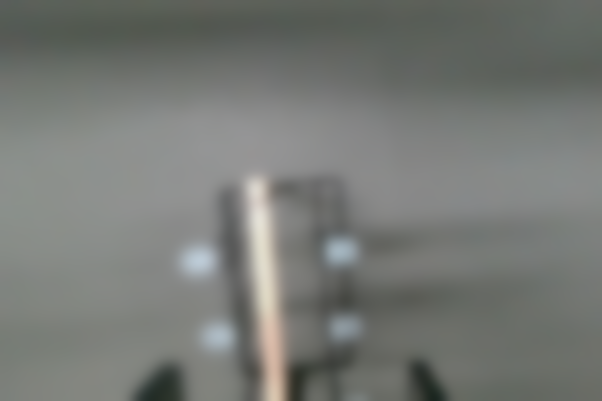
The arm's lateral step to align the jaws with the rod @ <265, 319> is 1 inch to the left.
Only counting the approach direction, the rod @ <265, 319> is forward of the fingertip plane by 4 inches.
